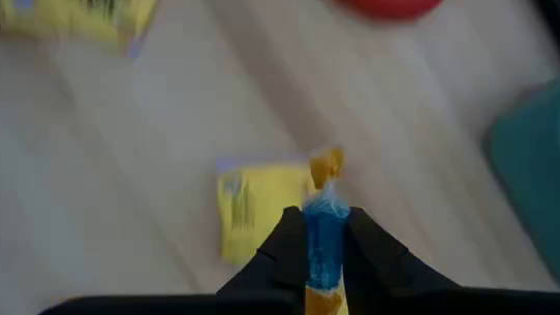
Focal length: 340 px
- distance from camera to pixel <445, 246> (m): 0.27
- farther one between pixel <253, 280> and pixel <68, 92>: pixel <68, 92>
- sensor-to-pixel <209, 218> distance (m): 0.24
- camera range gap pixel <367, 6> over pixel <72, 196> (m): 0.04
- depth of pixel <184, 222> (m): 0.24
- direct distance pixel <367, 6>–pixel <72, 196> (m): 0.25
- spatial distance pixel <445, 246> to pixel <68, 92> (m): 0.31
